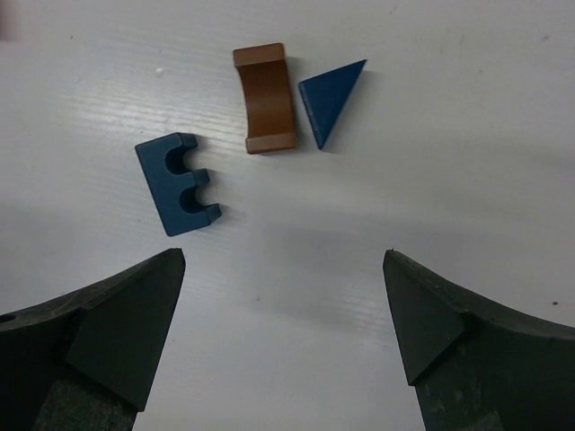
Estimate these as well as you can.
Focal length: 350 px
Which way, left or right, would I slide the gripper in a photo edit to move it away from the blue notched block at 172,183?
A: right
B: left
A: right
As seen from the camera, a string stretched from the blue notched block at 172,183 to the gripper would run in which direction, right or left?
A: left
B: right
B: right
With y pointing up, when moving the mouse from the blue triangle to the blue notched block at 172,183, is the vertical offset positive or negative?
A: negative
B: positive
A: negative
